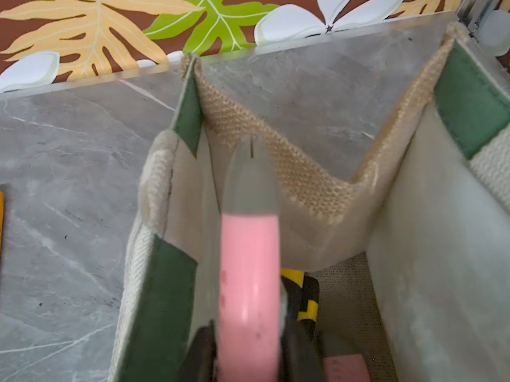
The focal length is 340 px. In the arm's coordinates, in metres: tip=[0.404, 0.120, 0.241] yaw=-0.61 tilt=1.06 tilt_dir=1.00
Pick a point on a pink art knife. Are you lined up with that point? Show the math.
Pink art knife: at (248, 268)
Going straight down, the gripper lands at: (241, 345)
Offset right in the image ≈ 0.004 m
Offset up in the image ≈ 0.010 m
Image right, in the arm's axes = (cos(yaw), sin(yaw)) = (cos(-0.61), sin(-0.61)) = (0.820, -0.573)
Image up, in the arm's axes = (-sin(yaw), cos(yaw)) = (0.573, 0.820)
Move = offset right × image right + offset up × image up = 0.004 × (0.820, -0.573) + 0.010 × (0.573, 0.820) = (0.009, 0.006) m
Goal = tip + move = (0.404, 0.120) + (0.009, 0.006) = (0.413, 0.126) m
Distance to move = √(0.009² + 0.006²) = 0.011 m
Lined up (within 0.02 m)? 0.011 < 0.02, so yes
